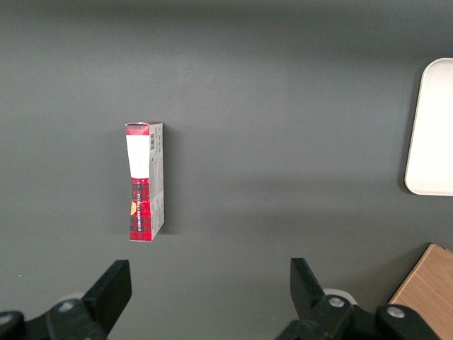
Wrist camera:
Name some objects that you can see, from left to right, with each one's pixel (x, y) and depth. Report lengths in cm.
red white box: [144, 140], 43.5 cm
brown wooden board: [427, 290], 54.1 cm
white tray: [429, 168], 54.7 cm

